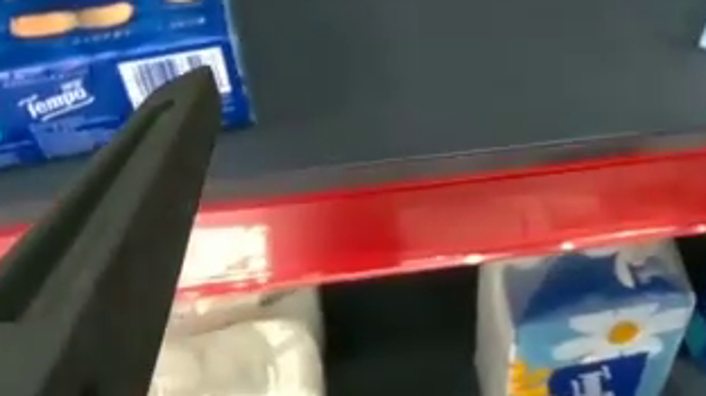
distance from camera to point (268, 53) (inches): 14
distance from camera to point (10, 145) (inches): 12
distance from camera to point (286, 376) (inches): 21
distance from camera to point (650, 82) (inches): 13
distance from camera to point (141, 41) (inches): 11
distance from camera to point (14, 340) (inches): 3
